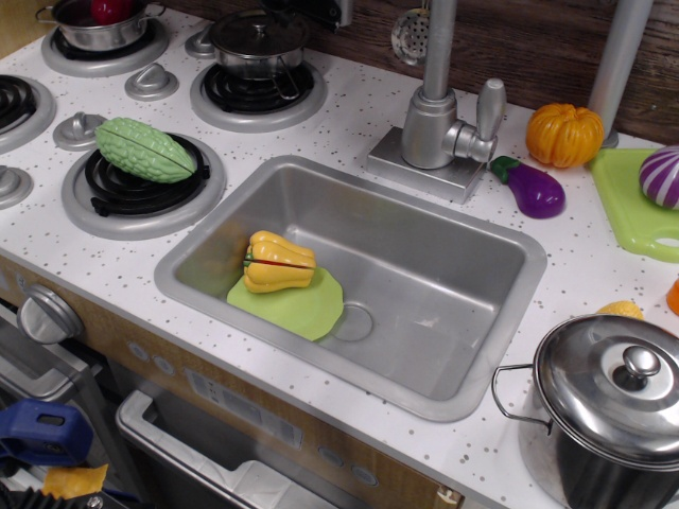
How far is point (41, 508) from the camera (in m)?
0.260
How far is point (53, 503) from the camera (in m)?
0.262
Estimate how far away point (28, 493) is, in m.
0.264
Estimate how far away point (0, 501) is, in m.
0.262
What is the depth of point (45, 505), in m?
0.261
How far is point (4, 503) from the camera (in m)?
0.261
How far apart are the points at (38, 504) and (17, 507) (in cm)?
0.8
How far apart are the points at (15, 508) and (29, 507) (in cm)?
0.5
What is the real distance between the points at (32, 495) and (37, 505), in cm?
0.5
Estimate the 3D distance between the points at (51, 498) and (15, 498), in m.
0.015
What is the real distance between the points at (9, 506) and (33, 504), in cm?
1.0
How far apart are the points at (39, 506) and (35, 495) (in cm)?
0.5
